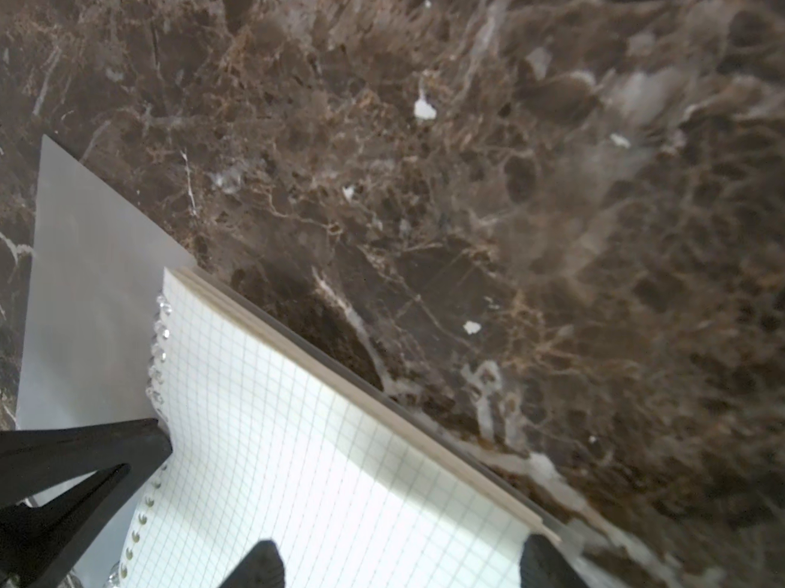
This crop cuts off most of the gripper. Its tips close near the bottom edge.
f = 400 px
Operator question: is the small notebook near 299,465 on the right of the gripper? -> No
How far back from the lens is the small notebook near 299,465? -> Roughly 13.6 cm
